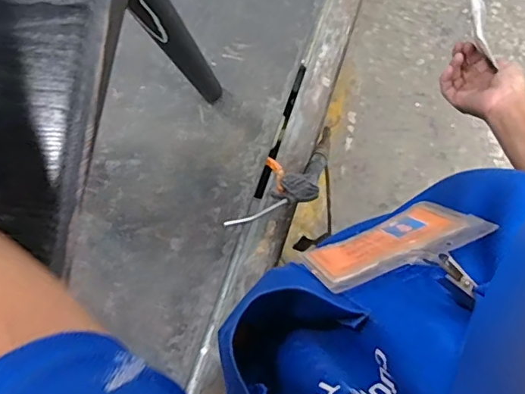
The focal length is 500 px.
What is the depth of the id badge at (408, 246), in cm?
30.7
